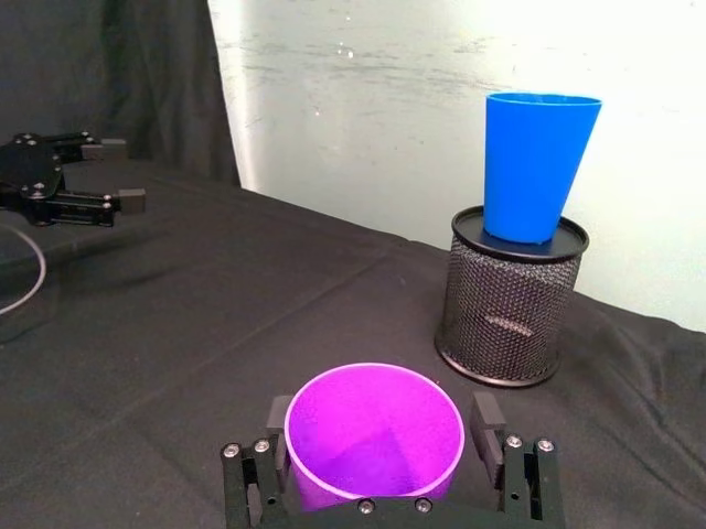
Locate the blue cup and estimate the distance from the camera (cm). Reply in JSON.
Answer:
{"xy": [539, 165], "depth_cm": 23.8}

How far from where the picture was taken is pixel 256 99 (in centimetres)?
99.6

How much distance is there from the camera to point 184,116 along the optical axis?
936 mm

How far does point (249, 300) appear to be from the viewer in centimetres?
37.8

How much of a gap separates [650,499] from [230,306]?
30.7cm

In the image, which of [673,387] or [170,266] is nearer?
[673,387]

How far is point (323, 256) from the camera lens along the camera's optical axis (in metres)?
0.461

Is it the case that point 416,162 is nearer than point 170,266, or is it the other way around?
point 170,266

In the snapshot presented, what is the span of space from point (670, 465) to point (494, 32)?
0.608m

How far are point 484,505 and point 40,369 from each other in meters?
0.293

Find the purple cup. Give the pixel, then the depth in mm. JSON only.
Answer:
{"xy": [374, 435], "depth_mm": 169}

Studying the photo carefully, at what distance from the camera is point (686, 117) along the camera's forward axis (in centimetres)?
53.8

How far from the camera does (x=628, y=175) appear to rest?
600mm

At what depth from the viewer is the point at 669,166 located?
0.568 meters

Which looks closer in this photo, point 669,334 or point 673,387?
point 673,387

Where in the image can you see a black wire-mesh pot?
[510, 310]

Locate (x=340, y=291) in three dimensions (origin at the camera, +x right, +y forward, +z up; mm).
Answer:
(-11, 395, -24)

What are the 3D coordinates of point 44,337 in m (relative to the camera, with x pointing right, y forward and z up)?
(-0.232, 0.324, -0.055)

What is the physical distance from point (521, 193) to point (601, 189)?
18.28 inches

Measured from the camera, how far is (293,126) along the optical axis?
0.952 meters
